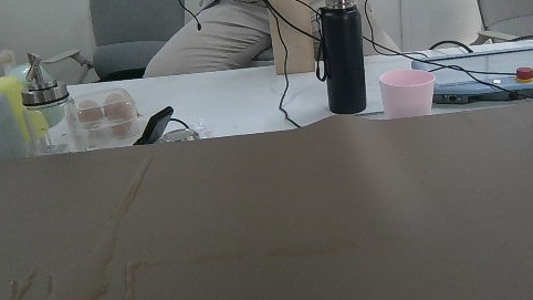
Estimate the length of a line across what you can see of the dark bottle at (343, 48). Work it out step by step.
Physical size ~ 6.8 cm
Edges: (323, 50), (362, 47)
Size in pixels = sqrt((362 - 323)**2 + (50 - 47)**2) = 39 px
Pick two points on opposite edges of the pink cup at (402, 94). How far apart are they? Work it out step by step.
Physical size ~ 7.0 cm
Edges: (380, 94), (432, 94)
Size in pixels = 432 - 380 = 52 px
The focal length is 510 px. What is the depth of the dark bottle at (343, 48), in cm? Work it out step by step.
Depth = focal length * physical size / size in pixels = 510 * 6.8 / 39 = 88.9 cm
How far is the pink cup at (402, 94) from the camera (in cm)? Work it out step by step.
Depth = focal length * physical size / size in pixels = 510 * 7.0 / 52 = 68.7 cm
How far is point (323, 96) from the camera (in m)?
1.03
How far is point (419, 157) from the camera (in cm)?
51.6
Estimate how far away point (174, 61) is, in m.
1.34
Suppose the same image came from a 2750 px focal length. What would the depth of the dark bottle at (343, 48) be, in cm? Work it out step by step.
Depth = focal length * physical size / size in pixels = 2750 * 6.8 / 39 = 479.5 cm
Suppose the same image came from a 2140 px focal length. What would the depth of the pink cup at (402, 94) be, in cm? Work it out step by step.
Depth = focal length * physical size / size in pixels = 2140 * 7.0 / 52 = 288.1 cm
